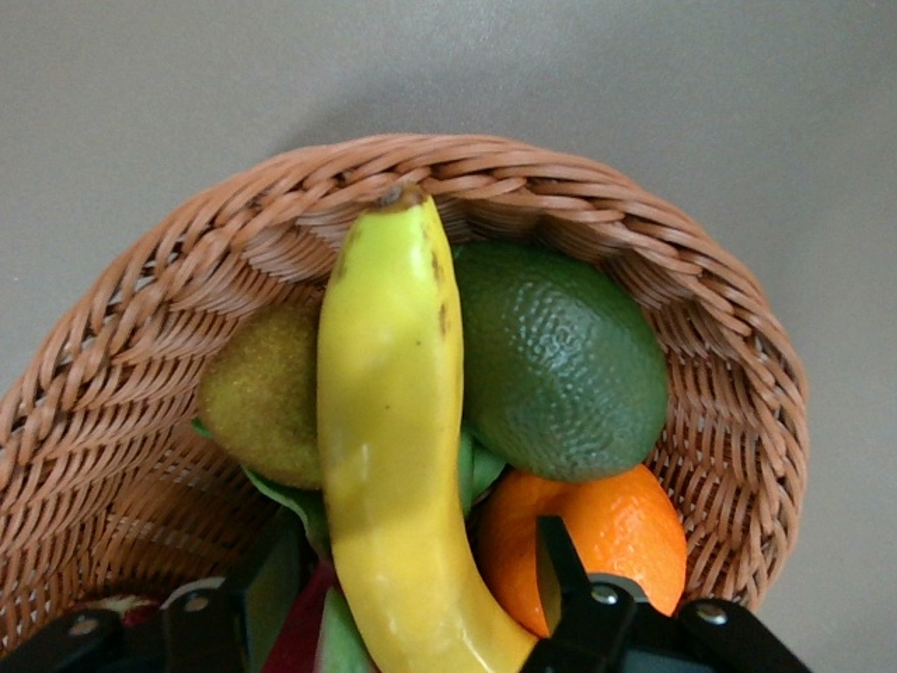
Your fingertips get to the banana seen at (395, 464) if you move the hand 0.003 m to the left, 0.034 m up and 0.031 m back.
